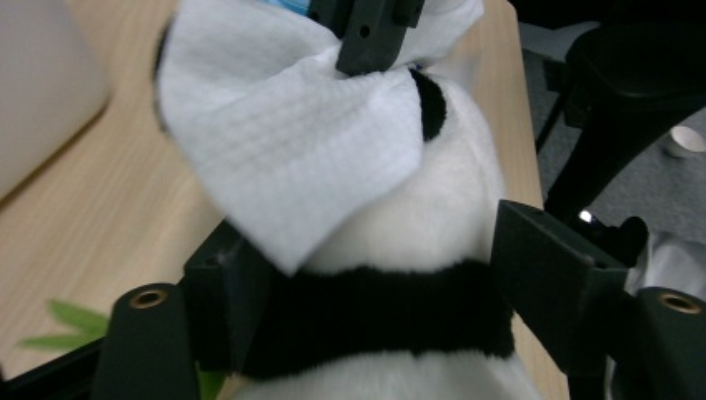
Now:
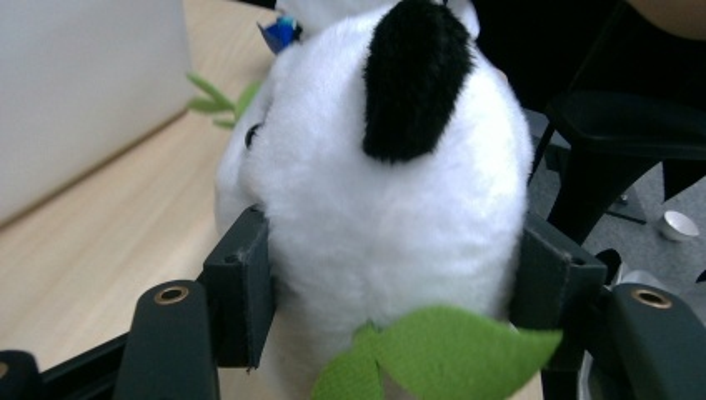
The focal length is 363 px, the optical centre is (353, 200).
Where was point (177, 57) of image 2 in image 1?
[60, 47]
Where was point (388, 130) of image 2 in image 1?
moved
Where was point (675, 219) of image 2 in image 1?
[682, 134]
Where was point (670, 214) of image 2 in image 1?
[677, 129]
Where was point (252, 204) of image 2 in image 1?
moved
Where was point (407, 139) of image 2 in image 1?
moved
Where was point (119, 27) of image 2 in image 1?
out of view
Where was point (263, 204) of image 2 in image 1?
moved
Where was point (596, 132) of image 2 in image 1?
[632, 86]
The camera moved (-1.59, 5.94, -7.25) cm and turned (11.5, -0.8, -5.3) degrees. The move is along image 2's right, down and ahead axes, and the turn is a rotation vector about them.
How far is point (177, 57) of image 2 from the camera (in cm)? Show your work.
Same point in image 1: (60, 47)
Lens distortion: small
With the camera's turn undone = (60, 47) rotated by (-11.5, 0.8, 5.3) degrees = (98, 105)
Disparity in x = 98 - 177 = -79 px
Pixels from centre = 98 - 353 = -255 px
Depth = (focal length * move right - pixels from centre * move ahead) / disparity = (363 * (-1.59) - (-255) * (-7.25)) / (-79) = (-577.17 - 1848.75) / (-79) = -2425.92 / (-79) = 30.7 cm
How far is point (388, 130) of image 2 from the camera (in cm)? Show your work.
Same point in image 1: it moved, so can't triangulate
Depth by eye ≈ 7.6 cm
